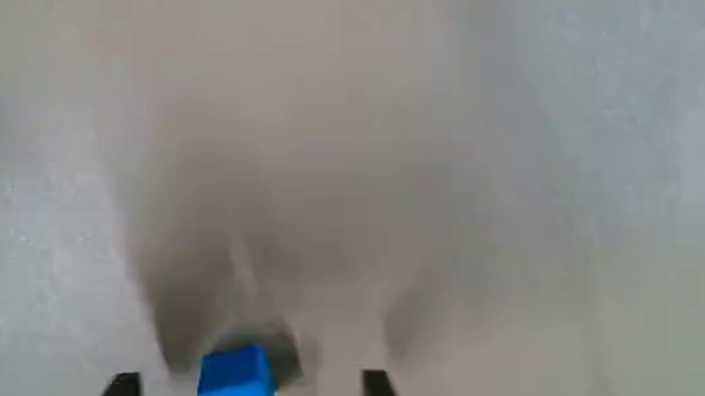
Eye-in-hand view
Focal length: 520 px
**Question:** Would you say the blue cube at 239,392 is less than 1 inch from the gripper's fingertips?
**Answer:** yes

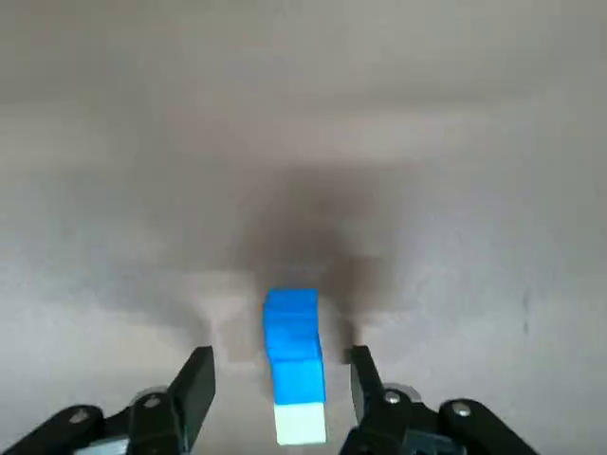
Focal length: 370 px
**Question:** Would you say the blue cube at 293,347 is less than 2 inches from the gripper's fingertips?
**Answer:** yes

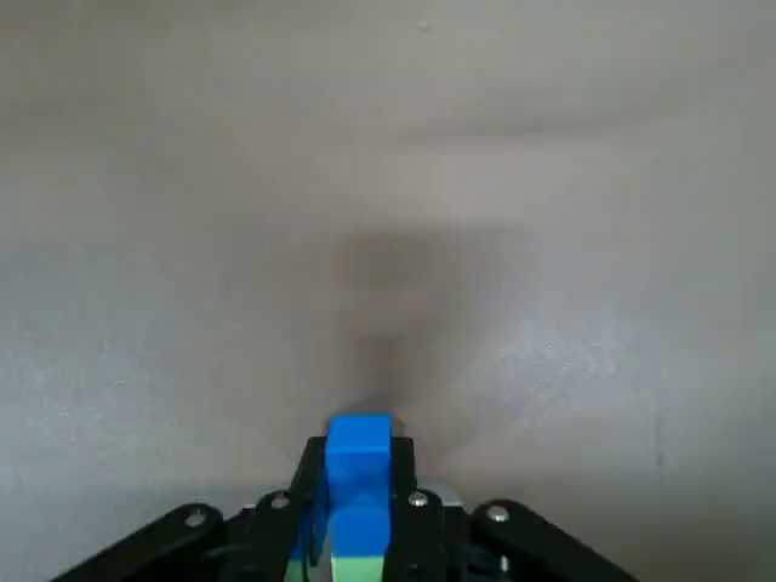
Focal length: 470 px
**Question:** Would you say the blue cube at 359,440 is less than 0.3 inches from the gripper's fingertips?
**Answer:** no

